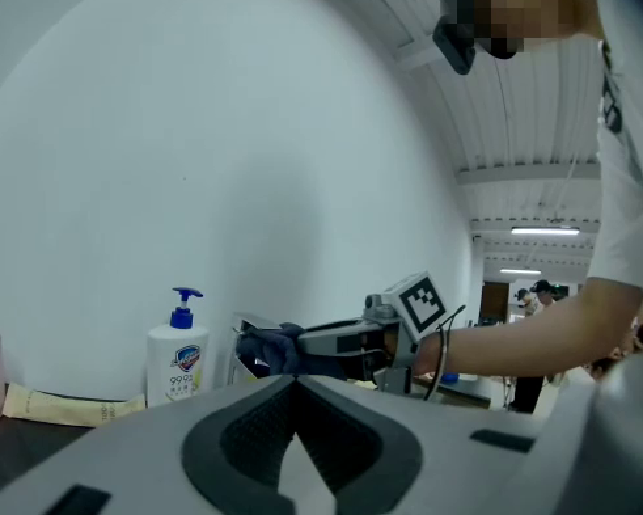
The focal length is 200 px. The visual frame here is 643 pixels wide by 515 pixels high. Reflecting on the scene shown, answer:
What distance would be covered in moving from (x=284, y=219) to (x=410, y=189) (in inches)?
31.44

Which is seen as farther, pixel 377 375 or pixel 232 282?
pixel 232 282

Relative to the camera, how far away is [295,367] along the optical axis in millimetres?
207

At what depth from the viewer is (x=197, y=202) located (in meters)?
0.293

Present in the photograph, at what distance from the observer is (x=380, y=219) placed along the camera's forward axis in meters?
0.721

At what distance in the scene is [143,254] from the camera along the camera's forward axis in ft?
0.752

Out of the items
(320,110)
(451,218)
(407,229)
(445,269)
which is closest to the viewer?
(320,110)

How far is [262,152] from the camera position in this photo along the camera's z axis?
386 millimetres

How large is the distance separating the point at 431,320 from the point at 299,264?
30.0 centimetres

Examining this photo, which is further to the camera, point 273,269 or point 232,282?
point 273,269

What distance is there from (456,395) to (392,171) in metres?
1.037

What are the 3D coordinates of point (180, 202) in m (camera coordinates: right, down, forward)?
(-0.229, -0.096, 0.272)

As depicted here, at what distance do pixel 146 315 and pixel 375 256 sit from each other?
2.157 feet

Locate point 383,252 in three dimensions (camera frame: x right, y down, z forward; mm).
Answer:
(228, -21, 731)

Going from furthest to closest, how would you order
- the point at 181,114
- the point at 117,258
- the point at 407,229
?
the point at 407,229 → the point at 181,114 → the point at 117,258

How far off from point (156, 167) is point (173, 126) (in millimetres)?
86

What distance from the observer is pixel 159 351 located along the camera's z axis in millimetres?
176

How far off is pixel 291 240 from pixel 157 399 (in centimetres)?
38.0

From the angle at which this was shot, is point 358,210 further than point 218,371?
Yes

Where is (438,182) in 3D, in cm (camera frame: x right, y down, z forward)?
(88.7, -56.7, 139.3)

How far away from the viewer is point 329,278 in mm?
522

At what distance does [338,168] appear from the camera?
56.0 centimetres

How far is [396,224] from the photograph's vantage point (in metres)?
0.814
